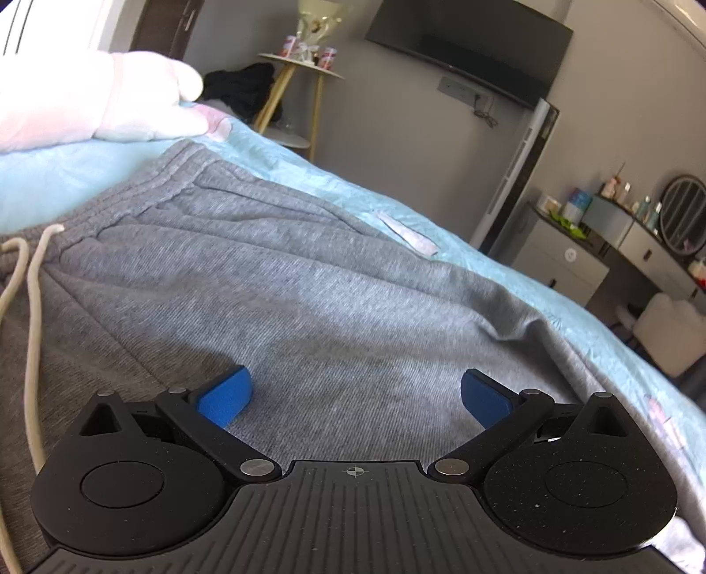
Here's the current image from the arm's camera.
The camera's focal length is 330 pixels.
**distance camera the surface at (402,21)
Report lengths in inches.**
approx. 48.5 inches

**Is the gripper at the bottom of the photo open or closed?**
The gripper is open, with its two blue-padded fingers spread wide apart.

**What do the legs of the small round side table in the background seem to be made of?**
They seem to be made of light-coloured wood.

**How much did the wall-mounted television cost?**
Can't tell from the photo.

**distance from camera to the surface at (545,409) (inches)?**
approx. 3.1 inches

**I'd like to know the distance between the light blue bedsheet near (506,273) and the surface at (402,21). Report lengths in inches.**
approx. 61.8 inches

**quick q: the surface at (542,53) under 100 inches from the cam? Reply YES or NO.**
YES

